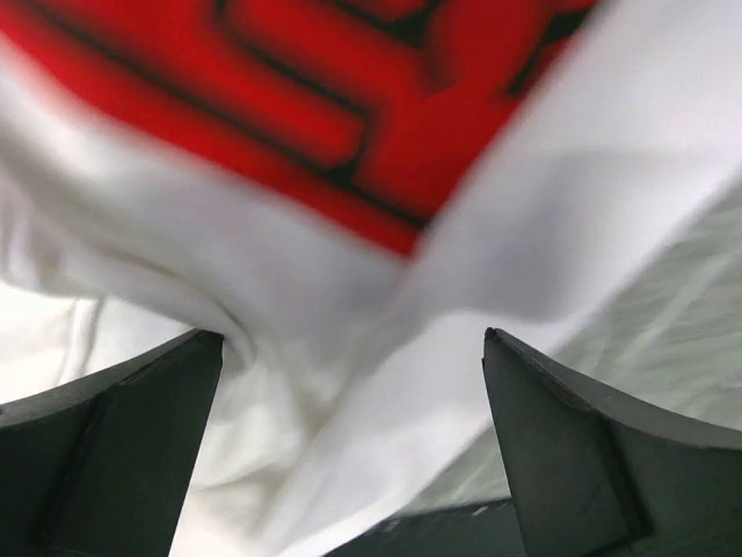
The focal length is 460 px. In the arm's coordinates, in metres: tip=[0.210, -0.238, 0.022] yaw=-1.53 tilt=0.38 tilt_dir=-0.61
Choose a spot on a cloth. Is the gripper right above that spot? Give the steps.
Cloth: at (354, 310)
Going straight down, the gripper lands at: (343, 311)
Offset right in the picture ≈ 0.004 m
Offset up in the picture ≈ -0.001 m
Picture right, in the arm's axes = (cos(yaw), sin(yaw)) = (cos(-1.53), sin(-1.53)) = (0.041, -0.999)
Picture up, in the arm's axes = (-sin(yaw), cos(yaw)) = (0.999, 0.041)
Move = offset right × picture right + offset up × picture up = 0.004 × (0.041, -0.999) + (-0.001) × (0.999, 0.041) = (-0.001, -0.004) m
Goal = tip + move = (0.210, -0.238) + (-0.001, -0.004) = (0.209, -0.242) m
Distance to move = √((-0.001)² + (-0.004)²) = 0.004 m
Lined up (within 0.02 m)? 0.004 < 0.02, so yes
